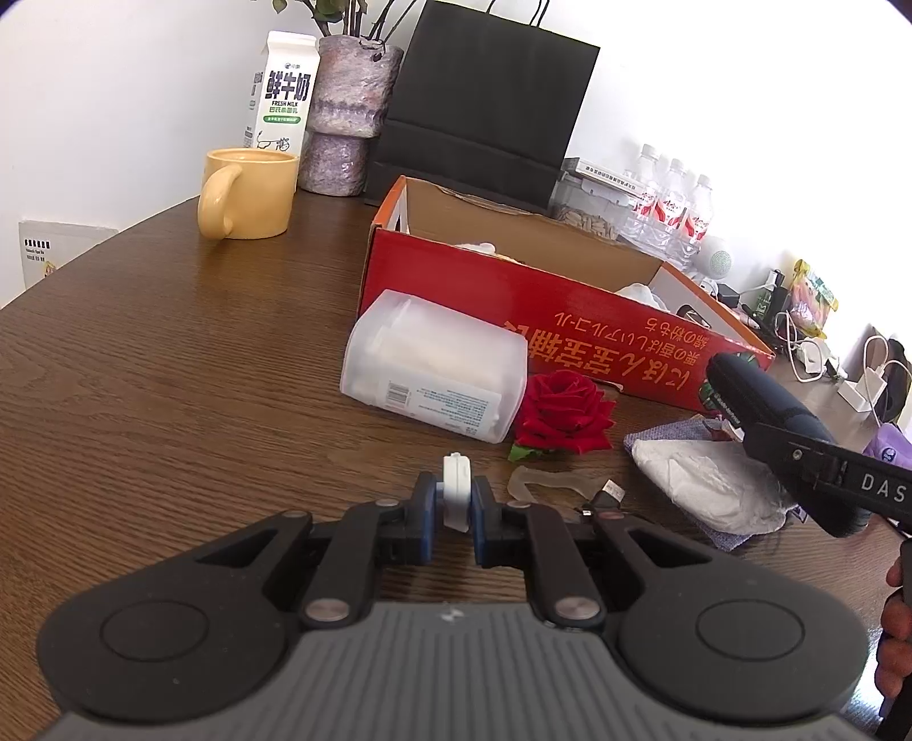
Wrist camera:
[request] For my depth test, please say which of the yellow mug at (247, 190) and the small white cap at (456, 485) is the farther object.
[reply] yellow mug
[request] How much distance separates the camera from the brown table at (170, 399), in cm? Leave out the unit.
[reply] 17.1
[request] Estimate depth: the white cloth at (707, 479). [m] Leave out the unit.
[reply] 0.182
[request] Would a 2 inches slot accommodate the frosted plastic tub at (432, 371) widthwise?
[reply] No
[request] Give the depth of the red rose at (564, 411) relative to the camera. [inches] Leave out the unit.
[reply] 8.0
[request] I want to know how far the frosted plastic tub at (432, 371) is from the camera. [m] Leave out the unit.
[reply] 0.189
